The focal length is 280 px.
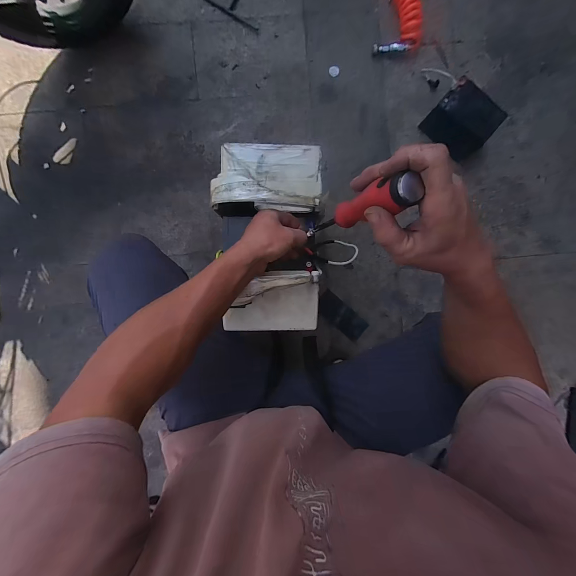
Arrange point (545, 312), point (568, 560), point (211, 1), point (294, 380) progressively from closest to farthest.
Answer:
point (568, 560)
point (294, 380)
point (211, 1)
point (545, 312)

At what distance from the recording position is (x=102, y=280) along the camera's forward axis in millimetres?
413

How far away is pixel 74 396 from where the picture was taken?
221 mm

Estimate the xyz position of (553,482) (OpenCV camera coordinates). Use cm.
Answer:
(21.4, 15.7, 22.4)

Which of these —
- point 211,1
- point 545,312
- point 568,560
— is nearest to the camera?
point 568,560

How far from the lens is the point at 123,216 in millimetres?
728

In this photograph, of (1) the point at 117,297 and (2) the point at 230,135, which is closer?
(1) the point at 117,297

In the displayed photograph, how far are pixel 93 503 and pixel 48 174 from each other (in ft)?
2.81

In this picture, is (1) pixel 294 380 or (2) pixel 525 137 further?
(2) pixel 525 137

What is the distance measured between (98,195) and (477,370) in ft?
2.91

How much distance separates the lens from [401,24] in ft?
2.31

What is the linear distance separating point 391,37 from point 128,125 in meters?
0.72

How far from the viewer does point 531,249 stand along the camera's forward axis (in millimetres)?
738

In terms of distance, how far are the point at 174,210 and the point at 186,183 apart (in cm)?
7.9

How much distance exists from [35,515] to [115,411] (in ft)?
0.23

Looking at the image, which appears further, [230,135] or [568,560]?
[230,135]

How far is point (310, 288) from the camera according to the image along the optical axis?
0.44m

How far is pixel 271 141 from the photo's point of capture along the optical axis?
73.8 cm

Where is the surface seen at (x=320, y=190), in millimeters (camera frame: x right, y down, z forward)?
(51, -150, 427)

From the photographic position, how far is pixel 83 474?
181 mm

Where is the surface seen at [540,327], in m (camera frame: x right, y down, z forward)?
(0.729, 0.114, 0.801)

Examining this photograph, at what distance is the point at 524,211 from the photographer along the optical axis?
0.73 m

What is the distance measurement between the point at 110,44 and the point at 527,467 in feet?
3.70
